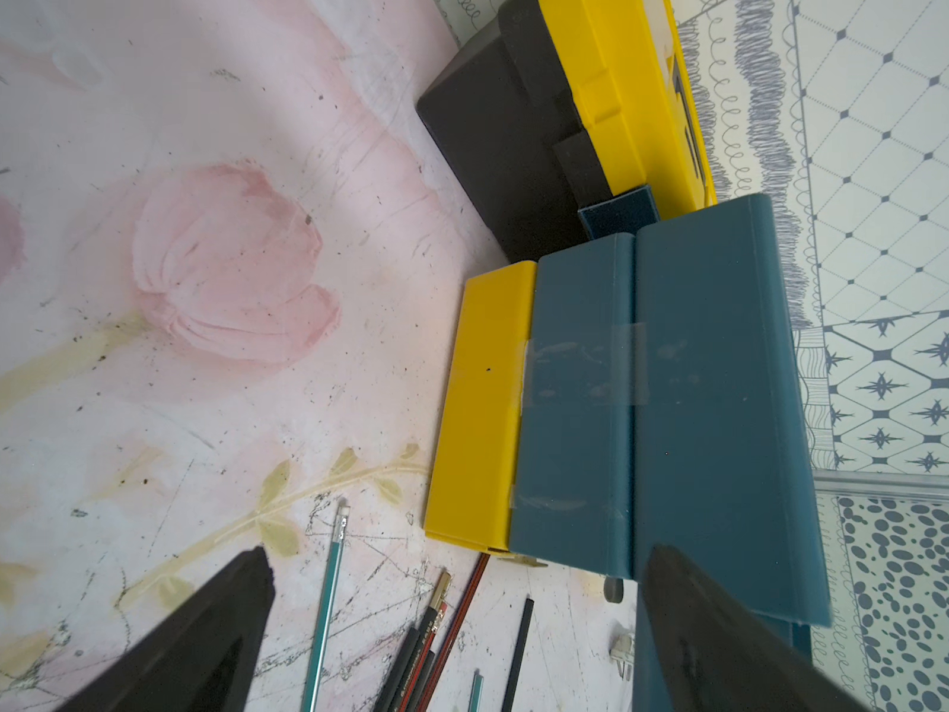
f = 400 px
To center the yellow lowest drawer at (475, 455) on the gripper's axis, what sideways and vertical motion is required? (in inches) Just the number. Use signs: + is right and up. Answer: +0.5, -4.1
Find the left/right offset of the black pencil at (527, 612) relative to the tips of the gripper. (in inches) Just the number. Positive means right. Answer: +2.7
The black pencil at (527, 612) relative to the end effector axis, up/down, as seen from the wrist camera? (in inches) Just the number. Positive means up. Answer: -11.9
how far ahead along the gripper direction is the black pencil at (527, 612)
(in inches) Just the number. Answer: 6.9
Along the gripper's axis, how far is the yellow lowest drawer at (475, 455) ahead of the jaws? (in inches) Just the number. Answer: 6.2
